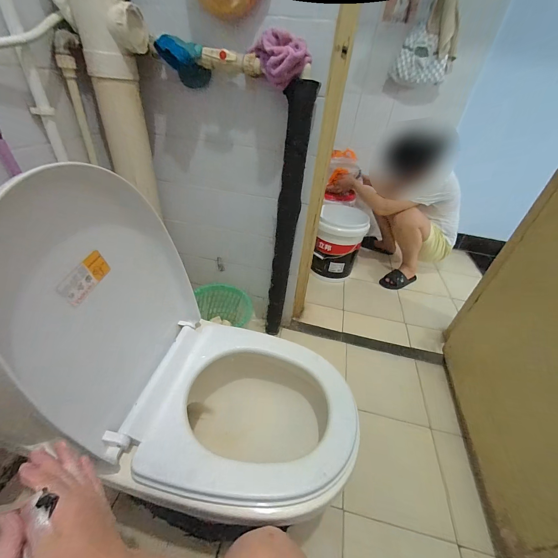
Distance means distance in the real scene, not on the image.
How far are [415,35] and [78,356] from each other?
1919mm

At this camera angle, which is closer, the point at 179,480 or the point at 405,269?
the point at 179,480

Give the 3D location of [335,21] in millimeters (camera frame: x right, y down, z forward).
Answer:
(137, -623, 641)

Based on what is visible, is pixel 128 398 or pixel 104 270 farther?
pixel 128 398

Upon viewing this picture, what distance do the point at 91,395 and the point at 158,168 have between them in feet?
2.482

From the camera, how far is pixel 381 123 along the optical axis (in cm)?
161.1

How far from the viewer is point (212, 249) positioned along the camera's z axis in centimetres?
108.6

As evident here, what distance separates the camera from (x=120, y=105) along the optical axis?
26.88 inches

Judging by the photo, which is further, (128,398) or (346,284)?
(346,284)

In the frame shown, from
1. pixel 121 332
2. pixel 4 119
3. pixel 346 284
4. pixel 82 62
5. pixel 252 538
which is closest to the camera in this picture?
pixel 252 538

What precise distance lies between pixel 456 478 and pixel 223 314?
97.3 centimetres

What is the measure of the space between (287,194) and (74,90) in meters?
0.600

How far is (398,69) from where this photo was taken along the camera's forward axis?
1.436 meters

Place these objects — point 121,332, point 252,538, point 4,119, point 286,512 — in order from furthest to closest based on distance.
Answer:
point 4,119 → point 121,332 → point 286,512 → point 252,538

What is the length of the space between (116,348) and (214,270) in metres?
0.699

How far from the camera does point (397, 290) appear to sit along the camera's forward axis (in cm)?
152.9

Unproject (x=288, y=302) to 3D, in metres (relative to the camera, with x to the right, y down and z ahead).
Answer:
(0.043, 0.102, 1.150)

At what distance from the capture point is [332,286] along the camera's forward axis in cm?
149.5

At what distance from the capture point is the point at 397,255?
5.964 ft

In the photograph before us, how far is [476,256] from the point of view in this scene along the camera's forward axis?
198.7 cm

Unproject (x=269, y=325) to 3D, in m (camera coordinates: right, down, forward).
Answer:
(-0.042, 0.209, 1.183)

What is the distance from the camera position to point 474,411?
2.940 feet

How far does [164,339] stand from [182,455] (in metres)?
0.222
